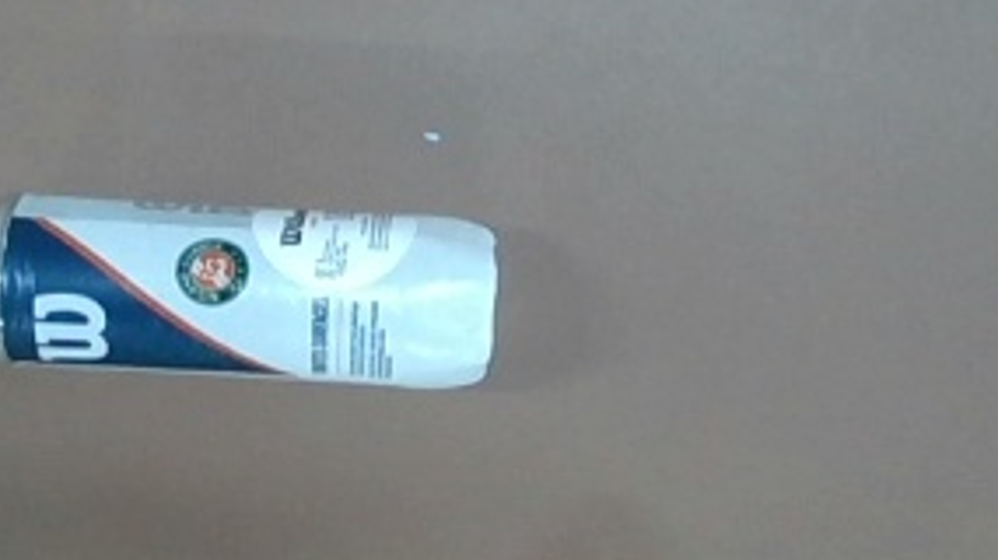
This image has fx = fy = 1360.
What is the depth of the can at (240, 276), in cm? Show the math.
Physical size ≈ 7.0 cm
Edges: (235, 373), (245, 209)
Apparent size = √((245 - 235)² + (373 - 209)²) = 164 px
Distance = focal length × physical size / apparent size = 1360 × 7.0 / 164 = 58.0 cm
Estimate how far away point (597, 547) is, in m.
0.651
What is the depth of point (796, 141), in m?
0.614
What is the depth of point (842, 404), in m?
0.635
